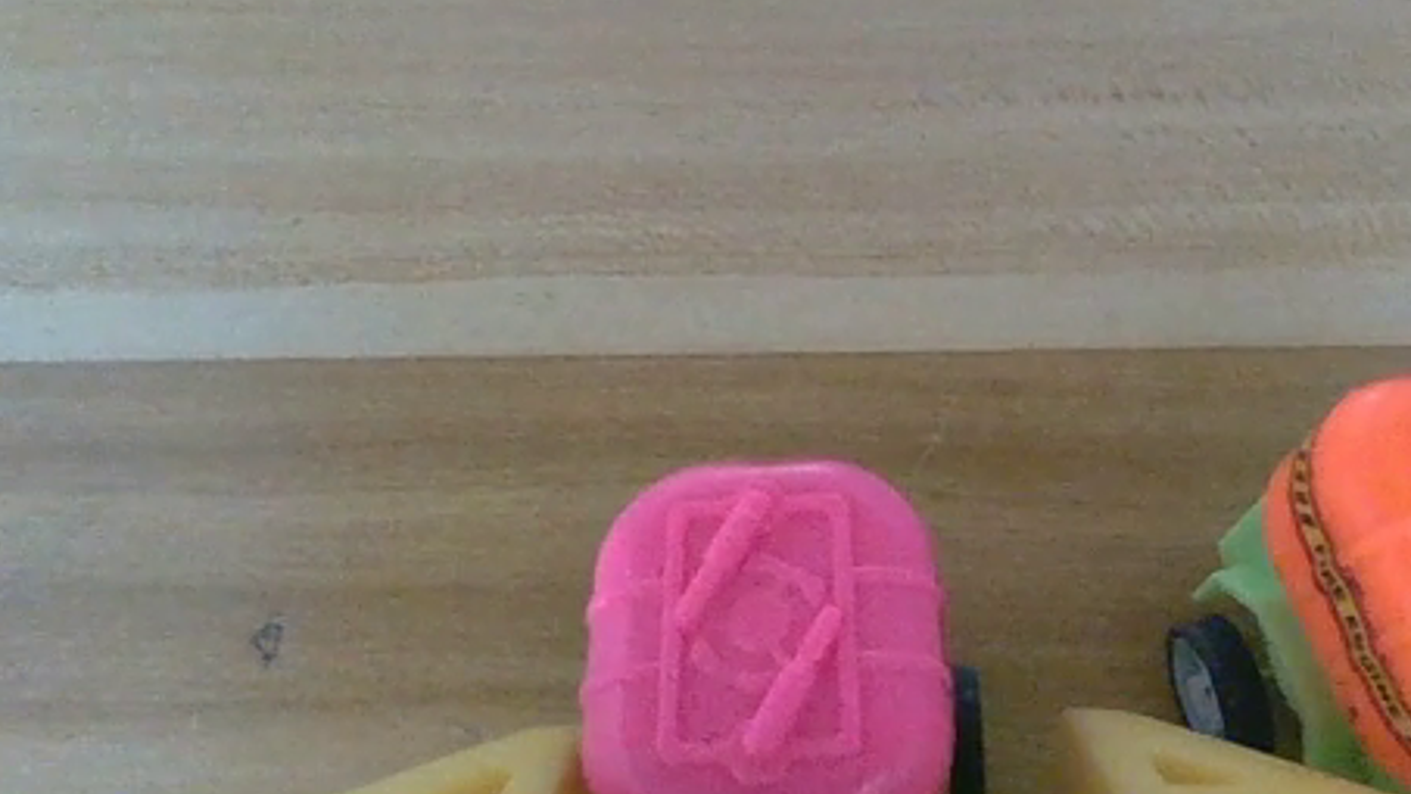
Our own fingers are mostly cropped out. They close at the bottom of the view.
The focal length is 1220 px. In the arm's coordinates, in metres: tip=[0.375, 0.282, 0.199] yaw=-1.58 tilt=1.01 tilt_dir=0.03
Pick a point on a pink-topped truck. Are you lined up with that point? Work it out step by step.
Pink-topped truck: pixel (758, 708)
Where the gripper would land if lowered straight down: (830, 779)
Offset right in the image ≈ -0.003 m
Offset up in the image ≈ 0.000 m
Image right, in the arm's axes = (cos(yaw), sin(yaw)) = (cos(-1.58), sin(-1.58)) = (-0.009, -1.000)
Image up, in the arm's axes = (-sin(yaw), cos(yaw)) = (1.000, -0.009)
Move = offset right × image right + offset up × image up = -0.003 × (-0.009, -1.000) + 0.000 × (1.000, -0.009) = (0.000, 0.003) m
Target = tip + move = (0.375, 0.282) + (0.000, 0.003) = (0.375, 0.285) m
Length of the move = √(0.000² + 0.003²) = 0.003 m
Lined up (within 0.02 m)? 0.003 < 0.02, so yes
